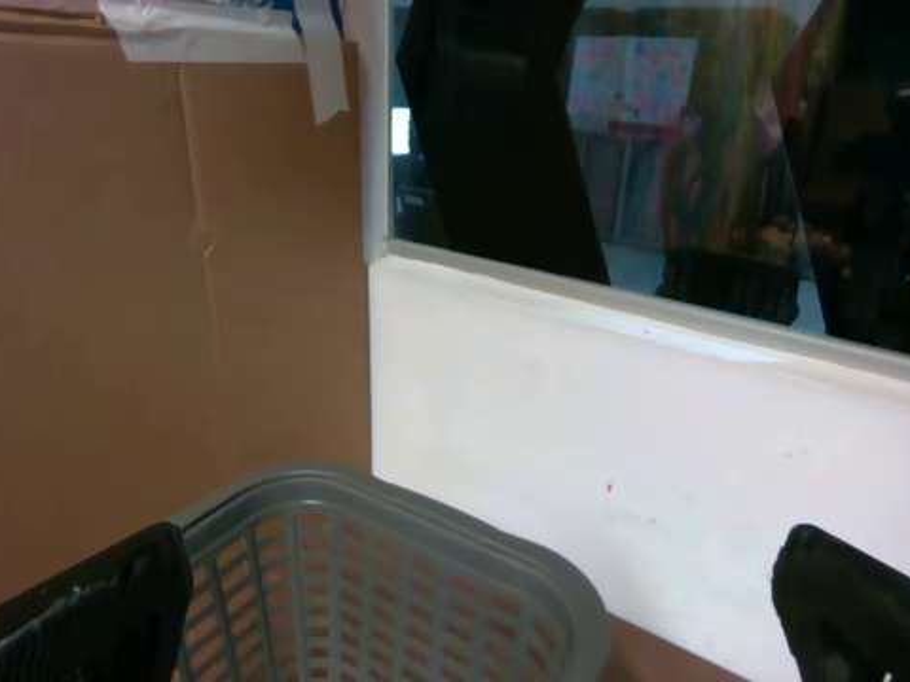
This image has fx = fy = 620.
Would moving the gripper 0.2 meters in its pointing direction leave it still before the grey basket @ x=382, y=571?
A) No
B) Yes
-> B
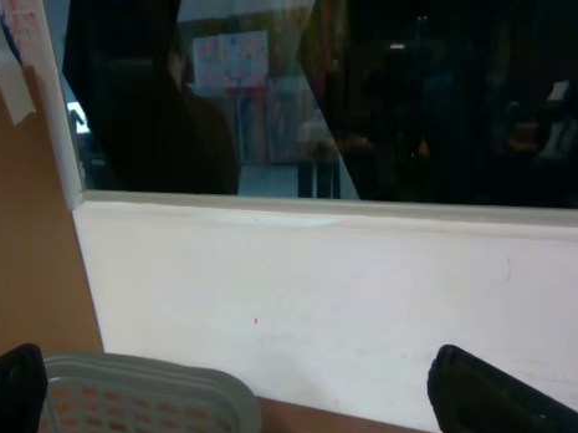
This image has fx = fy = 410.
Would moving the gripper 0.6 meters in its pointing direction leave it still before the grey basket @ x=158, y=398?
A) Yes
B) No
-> B
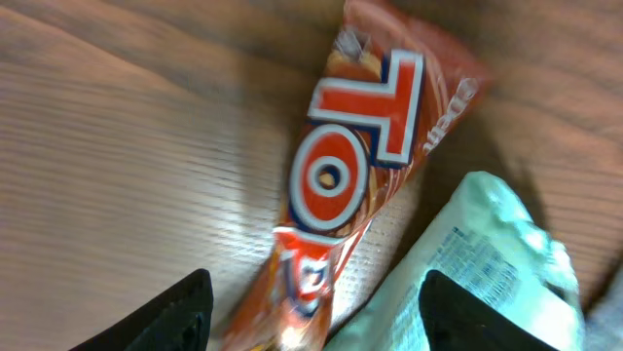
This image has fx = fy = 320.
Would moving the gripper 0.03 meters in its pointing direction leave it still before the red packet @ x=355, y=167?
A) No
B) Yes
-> A
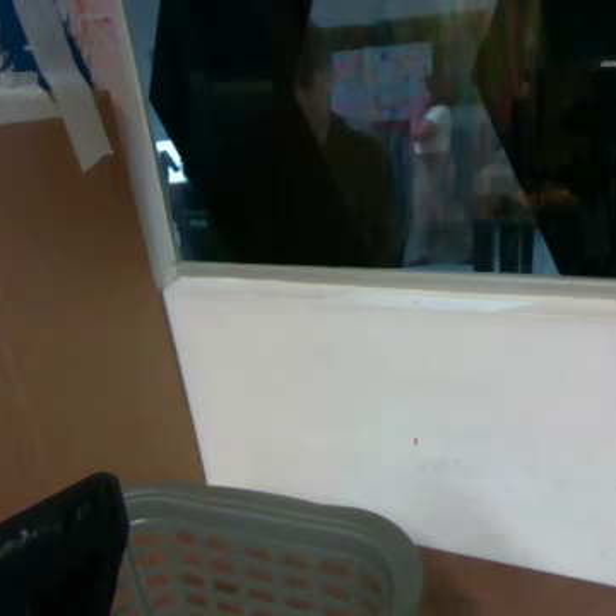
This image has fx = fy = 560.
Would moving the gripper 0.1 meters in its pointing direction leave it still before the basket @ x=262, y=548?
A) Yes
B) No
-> A
